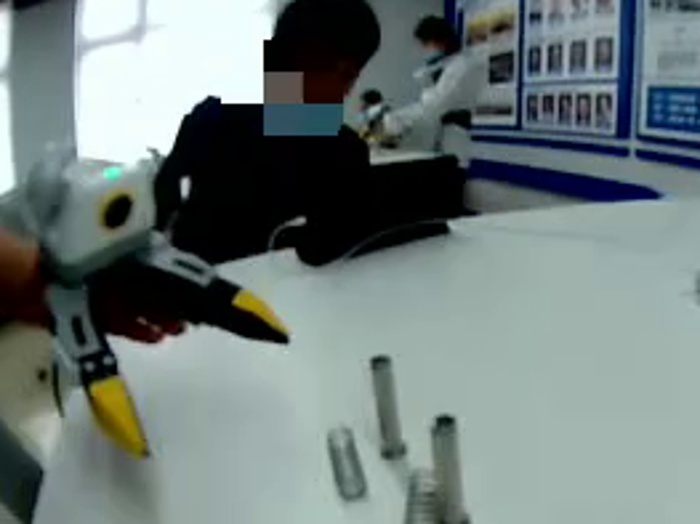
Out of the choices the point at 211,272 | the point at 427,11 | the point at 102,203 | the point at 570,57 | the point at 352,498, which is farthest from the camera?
the point at 427,11

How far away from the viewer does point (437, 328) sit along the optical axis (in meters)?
0.476

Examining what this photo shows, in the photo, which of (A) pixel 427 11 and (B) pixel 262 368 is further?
(A) pixel 427 11

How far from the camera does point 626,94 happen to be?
9.030 ft

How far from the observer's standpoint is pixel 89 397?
286 mm

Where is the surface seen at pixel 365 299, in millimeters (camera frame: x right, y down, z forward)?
(17, 38, 582)

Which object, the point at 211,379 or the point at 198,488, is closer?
the point at 198,488

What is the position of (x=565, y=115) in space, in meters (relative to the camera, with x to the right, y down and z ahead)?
(1.294, -0.984, 3.331)

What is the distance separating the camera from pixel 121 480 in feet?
1.053

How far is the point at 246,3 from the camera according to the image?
14.372 ft

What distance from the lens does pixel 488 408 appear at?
33.2 cm

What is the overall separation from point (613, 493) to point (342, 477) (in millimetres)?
141

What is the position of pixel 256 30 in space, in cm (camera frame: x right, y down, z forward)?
(-92.4, -195.0, 445.7)

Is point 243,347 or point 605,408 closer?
point 605,408

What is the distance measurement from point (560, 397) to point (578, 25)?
11.073ft

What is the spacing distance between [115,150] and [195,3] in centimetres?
128.9

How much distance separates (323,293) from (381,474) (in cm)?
34.6

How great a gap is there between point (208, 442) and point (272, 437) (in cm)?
4.6

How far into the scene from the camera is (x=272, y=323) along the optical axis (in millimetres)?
364

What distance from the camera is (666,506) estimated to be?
214 millimetres

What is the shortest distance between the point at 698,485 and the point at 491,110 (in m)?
4.329

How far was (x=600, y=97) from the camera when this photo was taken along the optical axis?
2.981m

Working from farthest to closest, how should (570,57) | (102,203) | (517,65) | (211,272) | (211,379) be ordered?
(517,65), (570,57), (211,379), (211,272), (102,203)
